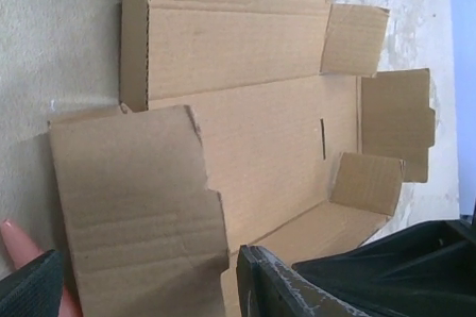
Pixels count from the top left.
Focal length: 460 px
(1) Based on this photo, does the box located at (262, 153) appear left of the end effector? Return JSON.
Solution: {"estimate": false}
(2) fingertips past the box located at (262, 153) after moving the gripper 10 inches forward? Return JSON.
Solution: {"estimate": true}
